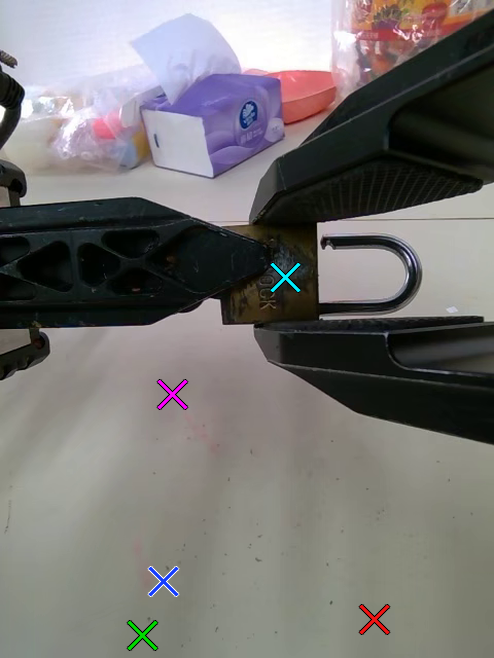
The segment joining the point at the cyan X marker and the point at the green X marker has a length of 0.112 m.
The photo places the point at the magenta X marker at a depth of 0.184 m.
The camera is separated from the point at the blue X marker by 0.128 m.
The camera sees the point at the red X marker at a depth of 0.113 m.
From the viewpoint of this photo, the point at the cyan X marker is 0.092 m away.
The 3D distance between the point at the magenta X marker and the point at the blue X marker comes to 0.076 m.
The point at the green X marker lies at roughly 0.118 m from the camera.
